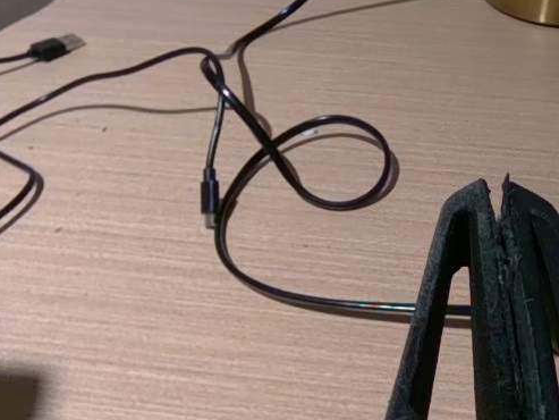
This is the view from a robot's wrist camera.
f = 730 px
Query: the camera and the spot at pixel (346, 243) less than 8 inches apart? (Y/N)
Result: N
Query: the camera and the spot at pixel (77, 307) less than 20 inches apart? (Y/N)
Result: Y
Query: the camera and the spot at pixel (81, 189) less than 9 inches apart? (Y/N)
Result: N
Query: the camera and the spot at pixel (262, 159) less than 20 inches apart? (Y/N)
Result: Y
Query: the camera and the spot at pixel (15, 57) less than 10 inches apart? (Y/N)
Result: N
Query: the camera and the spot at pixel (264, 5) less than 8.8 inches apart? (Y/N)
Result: N
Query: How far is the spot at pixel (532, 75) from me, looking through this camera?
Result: about 17.2 inches
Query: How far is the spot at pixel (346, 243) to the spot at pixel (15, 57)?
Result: about 11.2 inches
